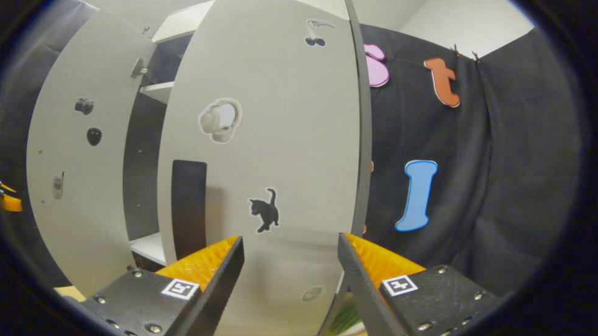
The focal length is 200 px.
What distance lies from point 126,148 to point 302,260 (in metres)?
0.455

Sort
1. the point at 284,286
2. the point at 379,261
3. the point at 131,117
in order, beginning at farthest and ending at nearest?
1. the point at 131,117
2. the point at 284,286
3. the point at 379,261

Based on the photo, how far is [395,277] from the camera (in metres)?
0.084

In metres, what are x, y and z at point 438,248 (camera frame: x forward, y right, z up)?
(0.679, 0.655, -0.436)

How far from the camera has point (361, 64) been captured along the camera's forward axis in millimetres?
285

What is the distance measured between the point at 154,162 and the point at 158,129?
4.15 inches

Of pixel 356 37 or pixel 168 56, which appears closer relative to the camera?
pixel 356 37

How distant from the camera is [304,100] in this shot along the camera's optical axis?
0.813ft

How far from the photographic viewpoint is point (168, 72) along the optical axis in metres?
0.410

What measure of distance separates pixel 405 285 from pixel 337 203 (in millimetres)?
205

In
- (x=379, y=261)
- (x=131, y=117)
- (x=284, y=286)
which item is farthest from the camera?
(x=131, y=117)

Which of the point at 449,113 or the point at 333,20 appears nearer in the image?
the point at 333,20

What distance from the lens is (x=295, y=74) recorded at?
23.9 cm

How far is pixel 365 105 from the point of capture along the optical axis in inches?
11.26

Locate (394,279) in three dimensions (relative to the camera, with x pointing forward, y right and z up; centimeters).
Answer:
(7.6, 4.9, -6.5)

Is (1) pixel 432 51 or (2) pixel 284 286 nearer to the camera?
(2) pixel 284 286

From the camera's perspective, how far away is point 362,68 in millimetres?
286

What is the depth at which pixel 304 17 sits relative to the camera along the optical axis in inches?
9.32

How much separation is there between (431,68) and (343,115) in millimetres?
766

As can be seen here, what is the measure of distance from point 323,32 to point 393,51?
608 mm

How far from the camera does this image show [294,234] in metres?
0.253

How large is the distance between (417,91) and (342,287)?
2.613 feet

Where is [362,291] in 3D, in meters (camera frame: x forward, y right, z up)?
(0.086, 0.036, -0.079)
